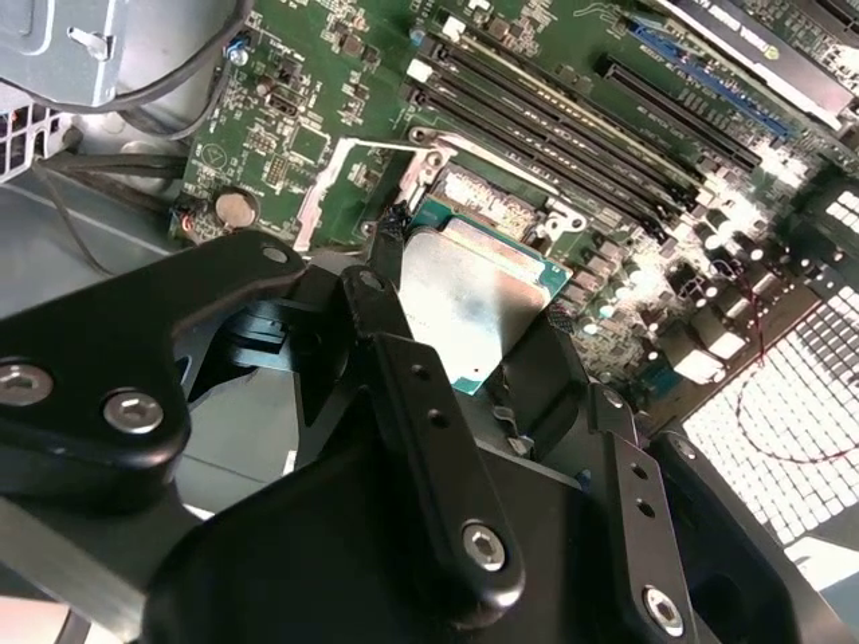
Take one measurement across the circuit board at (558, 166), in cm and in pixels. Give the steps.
Actual span ~ 27.4 cm
Edge pixels: (243, 60), (763, 235)
Span in the image = sqrt((763 - 243)**2 + (235 - 60)**2) = 549 px
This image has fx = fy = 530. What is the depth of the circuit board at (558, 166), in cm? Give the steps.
Distance from the camera = focal length * actual span / span in the image = 530 * 27.4 / 549 = 26.5 cm
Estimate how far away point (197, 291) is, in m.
0.088
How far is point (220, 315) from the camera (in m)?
0.089
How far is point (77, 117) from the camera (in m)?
0.269
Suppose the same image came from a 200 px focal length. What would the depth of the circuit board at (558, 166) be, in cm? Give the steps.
Distance from the camera = focal length * actual span / span in the image = 200 * 27.4 / 549 = 10.0 cm
